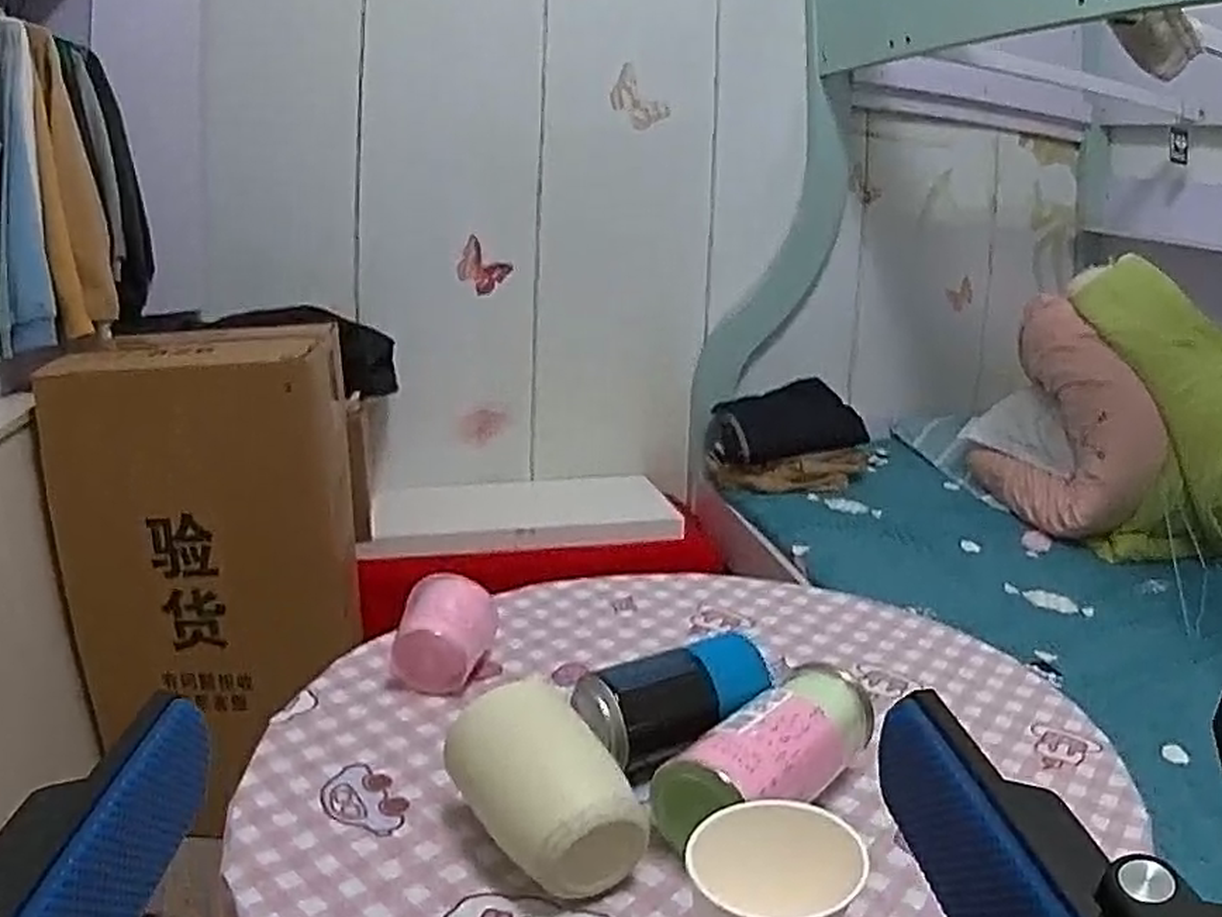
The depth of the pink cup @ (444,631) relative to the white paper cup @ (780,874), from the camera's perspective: farther.
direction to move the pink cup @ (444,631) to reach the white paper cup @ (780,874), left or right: right
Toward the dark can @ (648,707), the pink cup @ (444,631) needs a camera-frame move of 126 mm to the right, 24 mm down and 100 mm back.
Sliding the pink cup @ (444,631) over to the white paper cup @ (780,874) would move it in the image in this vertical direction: down.
